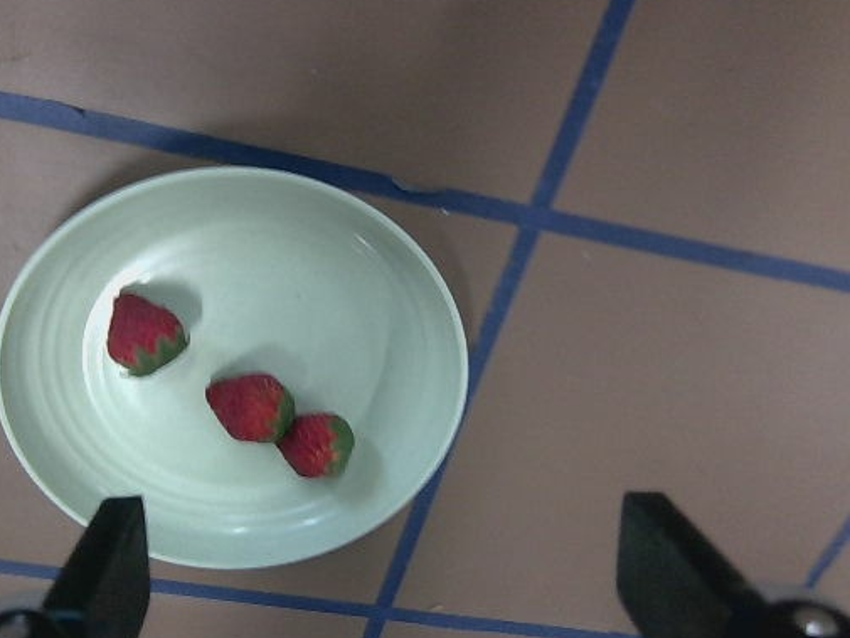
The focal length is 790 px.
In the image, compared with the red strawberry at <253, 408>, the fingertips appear lower.
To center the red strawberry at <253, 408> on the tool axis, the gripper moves 4.6 cm to the left and 3.3 cm down.
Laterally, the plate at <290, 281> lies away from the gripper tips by 3.0 cm to the left.
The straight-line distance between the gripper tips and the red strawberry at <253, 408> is 18.0 cm.
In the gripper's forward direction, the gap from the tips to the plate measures 18.1 cm.
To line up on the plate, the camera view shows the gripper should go up.
